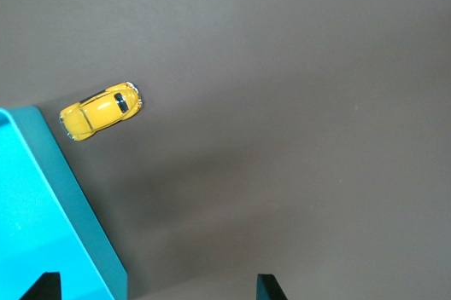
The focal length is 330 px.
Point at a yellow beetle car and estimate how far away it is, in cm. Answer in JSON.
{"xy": [113, 106], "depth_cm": 41.2}
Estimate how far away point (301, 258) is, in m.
0.53
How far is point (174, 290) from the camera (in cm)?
52.9
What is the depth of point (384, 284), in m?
0.55
